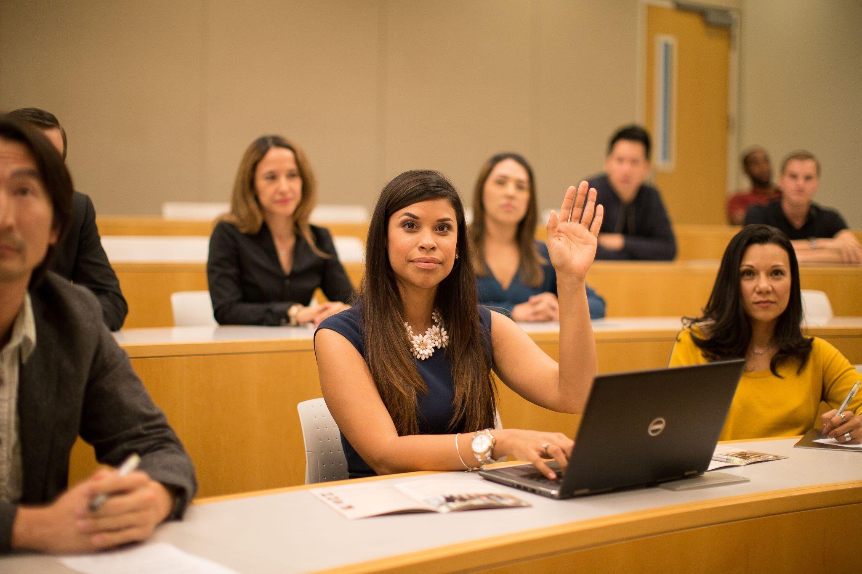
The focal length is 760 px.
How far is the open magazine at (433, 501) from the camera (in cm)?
126.0
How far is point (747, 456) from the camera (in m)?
1.60
